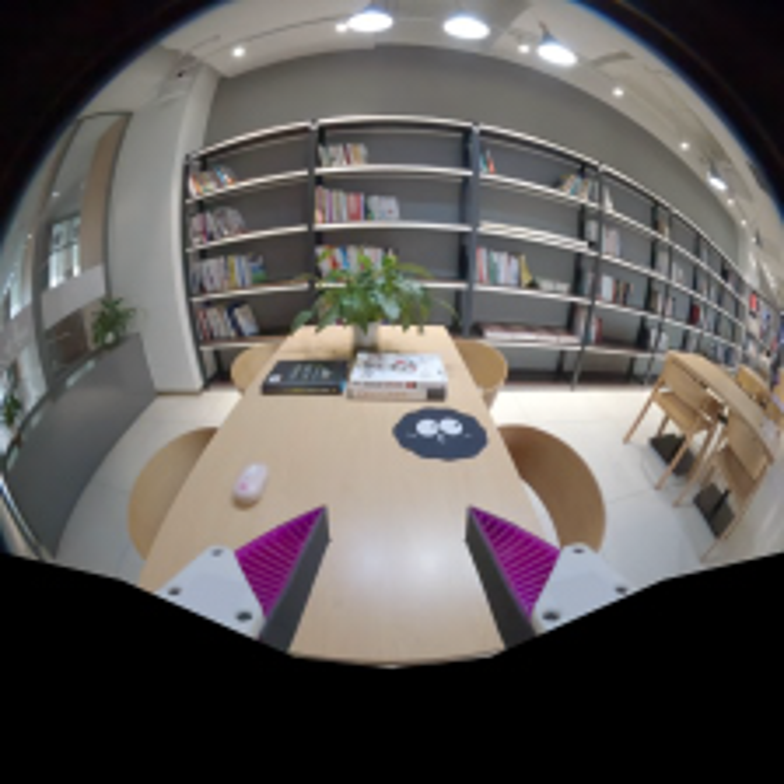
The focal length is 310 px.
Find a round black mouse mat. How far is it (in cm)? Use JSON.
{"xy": [439, 435], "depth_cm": 70.0}
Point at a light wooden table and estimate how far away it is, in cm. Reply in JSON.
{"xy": [369, 526], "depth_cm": 47.9}
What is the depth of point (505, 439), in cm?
80.3
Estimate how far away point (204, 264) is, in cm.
198.1
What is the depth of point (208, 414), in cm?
213.0
